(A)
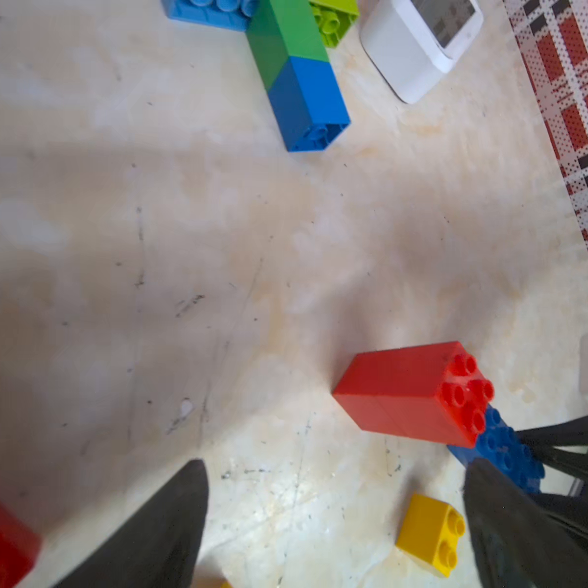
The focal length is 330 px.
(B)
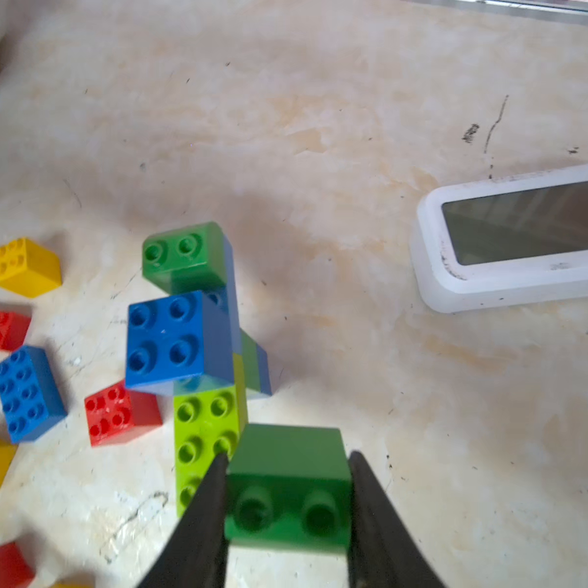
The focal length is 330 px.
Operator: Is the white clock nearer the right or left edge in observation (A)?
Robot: right
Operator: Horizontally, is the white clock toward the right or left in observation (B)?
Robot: right
